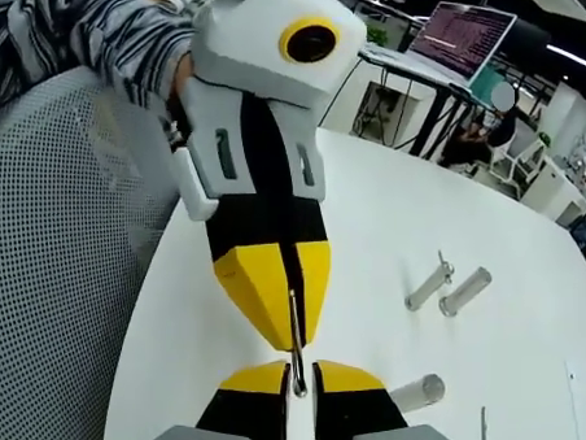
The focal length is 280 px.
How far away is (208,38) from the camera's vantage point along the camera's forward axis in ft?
0.317

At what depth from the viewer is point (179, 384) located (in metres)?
0.152

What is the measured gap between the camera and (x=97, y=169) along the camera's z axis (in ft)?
0.605

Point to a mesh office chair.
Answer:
(11,261)

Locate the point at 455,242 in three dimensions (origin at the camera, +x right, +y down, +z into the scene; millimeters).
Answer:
(234, 28, 345)

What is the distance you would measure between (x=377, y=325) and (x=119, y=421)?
223 mm

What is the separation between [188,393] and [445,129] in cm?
189.1

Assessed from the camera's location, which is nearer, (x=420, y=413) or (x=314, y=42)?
(x=314, y=42)

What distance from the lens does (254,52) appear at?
0.344 ft

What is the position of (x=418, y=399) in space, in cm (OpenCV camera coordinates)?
(7.6, 10.5, 12.6)

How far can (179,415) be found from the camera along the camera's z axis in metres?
0.136

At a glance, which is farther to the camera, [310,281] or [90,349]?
[90,349]

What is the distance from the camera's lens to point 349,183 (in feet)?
1.235

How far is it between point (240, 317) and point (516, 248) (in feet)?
1.665

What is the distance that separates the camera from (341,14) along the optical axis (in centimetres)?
9.6

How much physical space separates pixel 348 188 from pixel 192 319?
10.24 inches

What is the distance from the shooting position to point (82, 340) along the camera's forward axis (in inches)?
5.86

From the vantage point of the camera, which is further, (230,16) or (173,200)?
(173,200)
